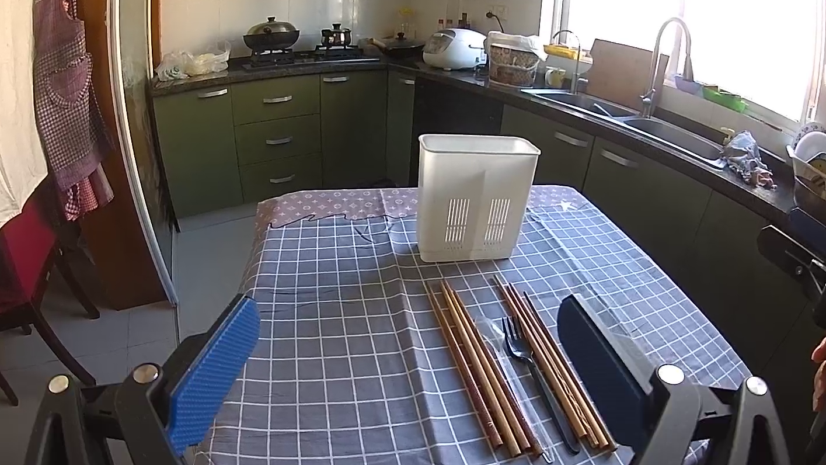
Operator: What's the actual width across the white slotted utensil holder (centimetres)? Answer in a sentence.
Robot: The white slotted utensil holder is approximately 14.2 cm in width.
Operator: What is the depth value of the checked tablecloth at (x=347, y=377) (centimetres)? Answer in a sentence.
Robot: The distance from the camera to the checked tablecloth is 30.6 cm.
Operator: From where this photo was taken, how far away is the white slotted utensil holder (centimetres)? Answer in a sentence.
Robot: Relative to the camera, the white slotted utensil holder sits at a depth of 43.9 cm.
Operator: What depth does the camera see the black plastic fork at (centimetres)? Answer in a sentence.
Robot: The black plastic fork sits 28.4 cm from the camera.
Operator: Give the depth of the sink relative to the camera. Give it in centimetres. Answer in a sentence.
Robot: The camera is separated from the sink by 109.7 cm.
